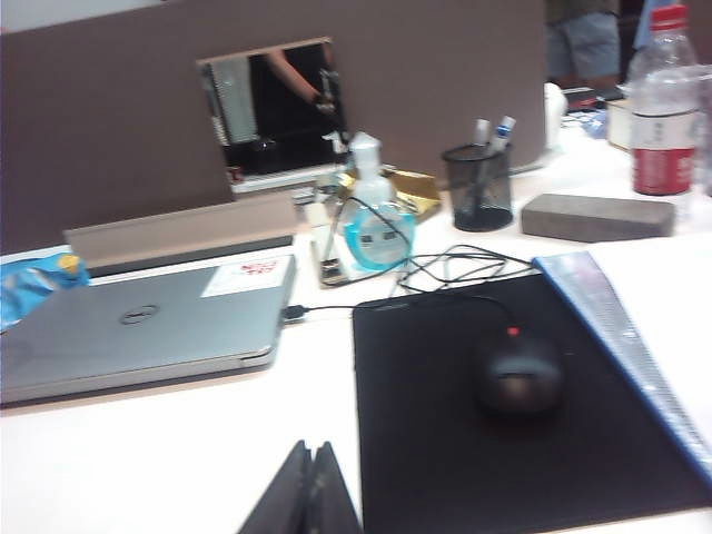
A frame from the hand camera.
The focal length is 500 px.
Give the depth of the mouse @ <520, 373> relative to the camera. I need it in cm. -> That's 34.8 cm.
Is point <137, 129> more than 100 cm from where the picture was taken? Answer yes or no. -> No.
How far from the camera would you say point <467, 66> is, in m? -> That's 0.770 m.
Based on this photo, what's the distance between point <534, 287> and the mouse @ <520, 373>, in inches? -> 7.0 in or so.
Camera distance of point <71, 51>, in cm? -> Its depth is about 73.7 cm.
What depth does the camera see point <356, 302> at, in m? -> The depth is 0.551 m.
